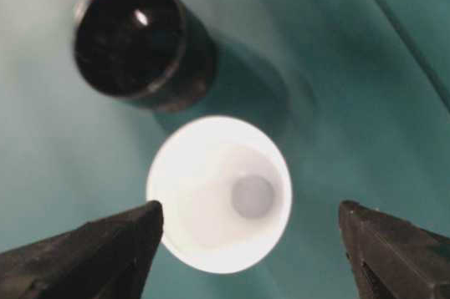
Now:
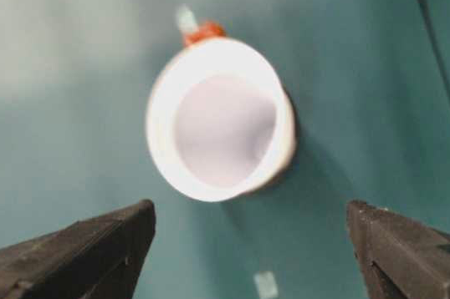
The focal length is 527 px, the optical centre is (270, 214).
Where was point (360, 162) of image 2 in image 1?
[280, 42]
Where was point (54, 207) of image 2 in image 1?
[18, 177]
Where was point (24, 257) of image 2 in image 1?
on the gripper
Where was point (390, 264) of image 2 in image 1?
on the gripper
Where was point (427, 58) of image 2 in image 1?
out of view
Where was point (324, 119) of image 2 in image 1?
[233, 13]
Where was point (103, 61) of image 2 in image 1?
[24, 30]
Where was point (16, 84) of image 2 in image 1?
out of view
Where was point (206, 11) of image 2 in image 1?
out of view
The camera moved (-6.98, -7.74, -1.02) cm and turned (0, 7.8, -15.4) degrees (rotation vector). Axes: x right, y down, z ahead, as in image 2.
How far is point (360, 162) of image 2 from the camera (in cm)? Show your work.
In image 1: (280, 42)
Lens distortion: small
Corrected for the turn = (280, 42) rotated by (0, -7.8, 15.4) degrees = (254, 41)
Shift in y = 41 − 162 = -121 px
Pixels from centre = 41 − 214 = -173 px
Depth = (focal length × move down − pixels from centre × move ahead) ÷ shift = (527 × (-7.74) − (-173) × (-1.02)) ÷ (-121) = (-4078.98 − 176.46) ÷ (-121) = -4255.44 ÷ (-121) = 35.2 cm
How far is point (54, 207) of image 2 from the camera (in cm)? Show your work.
In image 1: (18, 177)
Lens distortion: small
Corrected for the turn = (18, 177) rotated by (0, -7.8, 15.4) degrees = (-55, 93)
Shift in y = 93 − 207 = -114 px
Pixels from centre = 93 − 214 = -121 px
Depth = (focal length × move down − pixels from centre × move ahead) ÷ shift = (527 × (-7.74) − (-121) × (-1.02)) ÷ (-114) = (-4078.98 − 123.42) ÷ (-114) = -4202.4 ÷ (-114) = 36.9 cm
